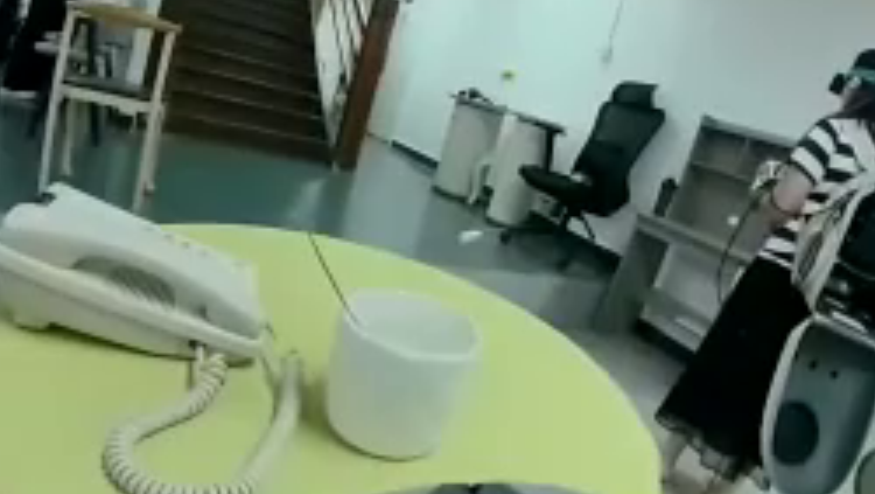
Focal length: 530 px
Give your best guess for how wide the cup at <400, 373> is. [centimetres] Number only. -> 9
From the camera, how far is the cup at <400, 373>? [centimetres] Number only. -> 30
